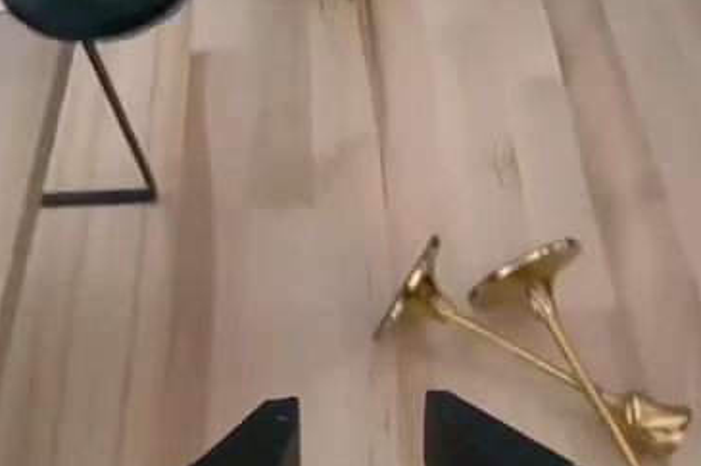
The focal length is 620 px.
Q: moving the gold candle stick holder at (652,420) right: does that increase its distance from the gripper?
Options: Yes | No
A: Yes
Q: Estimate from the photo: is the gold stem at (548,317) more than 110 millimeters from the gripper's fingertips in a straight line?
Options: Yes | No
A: Yes
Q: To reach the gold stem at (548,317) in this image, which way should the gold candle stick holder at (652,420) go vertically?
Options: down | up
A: up
